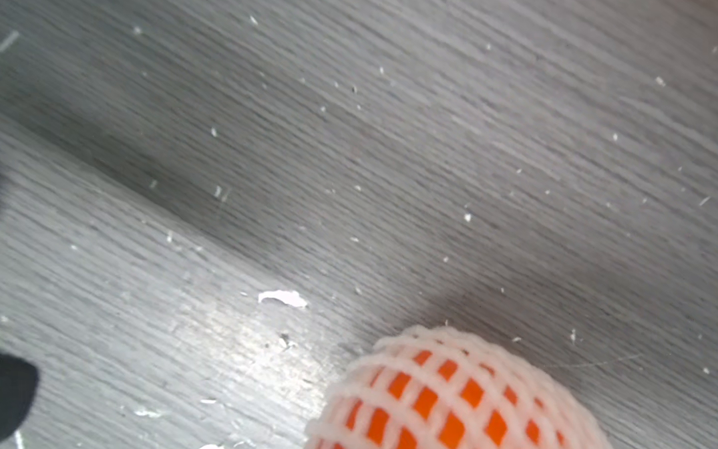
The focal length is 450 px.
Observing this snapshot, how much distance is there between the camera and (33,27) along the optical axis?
17.3 centimetres

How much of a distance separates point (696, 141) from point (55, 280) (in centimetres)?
21.4

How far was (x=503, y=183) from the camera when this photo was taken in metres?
0.138

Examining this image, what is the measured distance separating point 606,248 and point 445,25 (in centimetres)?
8.1

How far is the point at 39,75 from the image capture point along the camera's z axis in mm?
173

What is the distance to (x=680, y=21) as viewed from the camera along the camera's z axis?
0.412 ft

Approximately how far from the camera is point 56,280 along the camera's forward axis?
175mm

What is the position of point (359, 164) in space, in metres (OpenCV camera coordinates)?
(0.001, -0.017, 0.149)

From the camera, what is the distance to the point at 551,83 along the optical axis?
13.5cm

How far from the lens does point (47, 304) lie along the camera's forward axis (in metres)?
0.176

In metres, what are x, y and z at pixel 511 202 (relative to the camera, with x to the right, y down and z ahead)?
(0.048, -0.006, 0.138)

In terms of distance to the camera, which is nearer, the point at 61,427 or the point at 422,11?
the point at 422,11

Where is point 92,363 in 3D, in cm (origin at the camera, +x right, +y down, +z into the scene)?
(-9.1, 4.7, 17.3)

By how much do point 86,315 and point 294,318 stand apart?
0.073 meters

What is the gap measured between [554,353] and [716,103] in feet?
0.284

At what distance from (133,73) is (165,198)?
37 millimetres

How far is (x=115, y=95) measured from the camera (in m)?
0.167

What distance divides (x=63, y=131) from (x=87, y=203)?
22 millimetres

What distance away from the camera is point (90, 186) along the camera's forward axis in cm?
17.0

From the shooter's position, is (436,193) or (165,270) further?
(165,270)

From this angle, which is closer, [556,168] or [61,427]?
[556,168]
